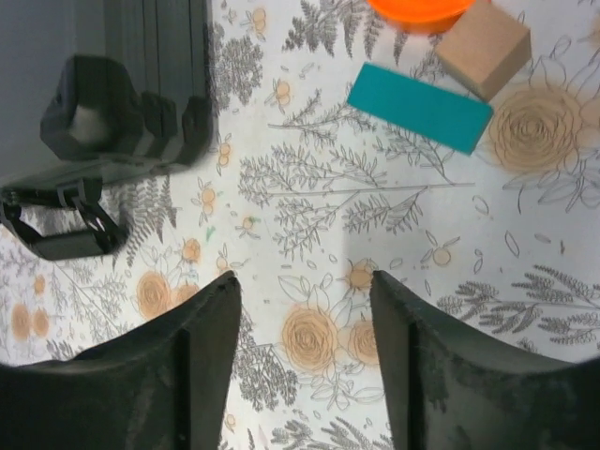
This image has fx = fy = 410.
Query: The handle - right of the hand or not?
Result: No.
Query: How far in front of the end effector tip, along its axis, is the handle in centimetres? Digits only.
Result: 12.5
Query: How much farther forward along the tool axis is the case near (59, 88) than the fingertips in centimetres? Digits only.
Result: 12.5
Query: Horizontally speaking, is the case near (59, 88) right of the tool tip?
Result: No.
